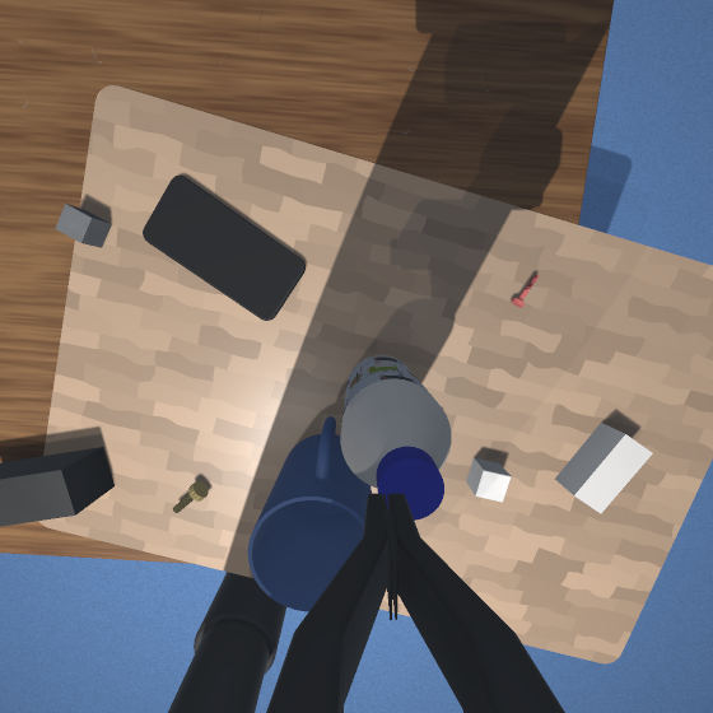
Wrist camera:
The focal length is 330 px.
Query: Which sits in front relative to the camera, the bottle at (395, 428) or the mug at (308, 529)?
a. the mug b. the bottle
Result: b
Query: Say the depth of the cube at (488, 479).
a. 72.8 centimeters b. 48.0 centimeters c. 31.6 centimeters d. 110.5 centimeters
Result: c
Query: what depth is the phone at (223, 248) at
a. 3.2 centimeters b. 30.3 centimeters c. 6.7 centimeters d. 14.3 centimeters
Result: b
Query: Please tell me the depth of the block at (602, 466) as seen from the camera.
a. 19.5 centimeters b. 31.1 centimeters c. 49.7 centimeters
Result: b
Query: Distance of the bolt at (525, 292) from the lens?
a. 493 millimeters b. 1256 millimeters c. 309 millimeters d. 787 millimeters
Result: c
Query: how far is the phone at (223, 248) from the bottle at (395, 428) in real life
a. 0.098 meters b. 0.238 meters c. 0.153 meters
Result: b
